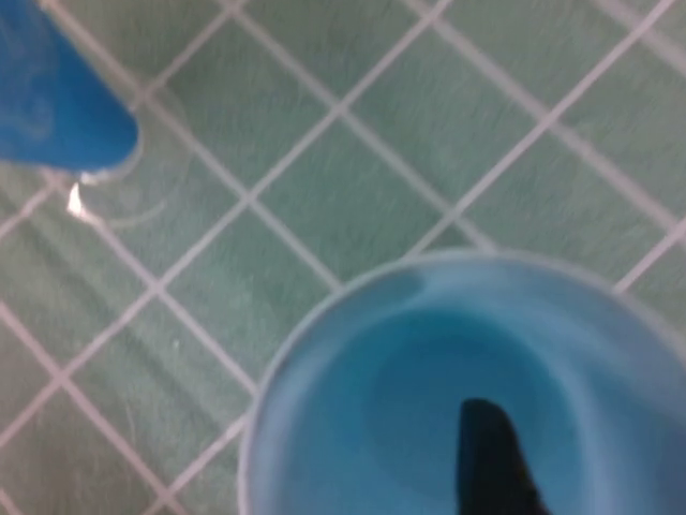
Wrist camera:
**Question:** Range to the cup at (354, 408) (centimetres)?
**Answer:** 18.4 cm

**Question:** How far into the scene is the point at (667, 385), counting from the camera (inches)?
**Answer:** 6.8 in

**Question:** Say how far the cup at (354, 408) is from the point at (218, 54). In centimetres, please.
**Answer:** 12.4 cm

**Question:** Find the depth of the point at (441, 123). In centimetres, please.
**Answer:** 20.7 cm

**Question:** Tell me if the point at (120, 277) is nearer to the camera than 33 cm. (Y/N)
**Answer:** Y

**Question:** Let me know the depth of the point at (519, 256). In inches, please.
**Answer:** 7.8 in

